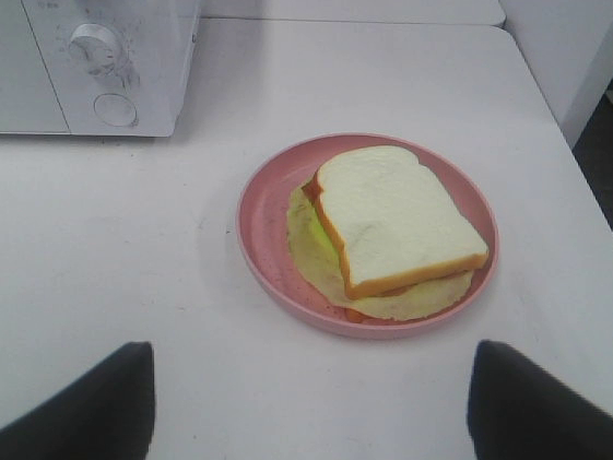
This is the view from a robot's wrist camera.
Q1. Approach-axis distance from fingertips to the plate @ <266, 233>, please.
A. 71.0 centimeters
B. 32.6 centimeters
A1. B.

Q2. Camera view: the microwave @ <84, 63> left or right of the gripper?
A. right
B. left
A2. B.

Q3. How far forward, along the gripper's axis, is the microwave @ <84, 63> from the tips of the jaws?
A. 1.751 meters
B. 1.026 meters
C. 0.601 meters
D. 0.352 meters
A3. D.

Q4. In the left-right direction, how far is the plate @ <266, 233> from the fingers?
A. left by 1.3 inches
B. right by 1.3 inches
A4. A.

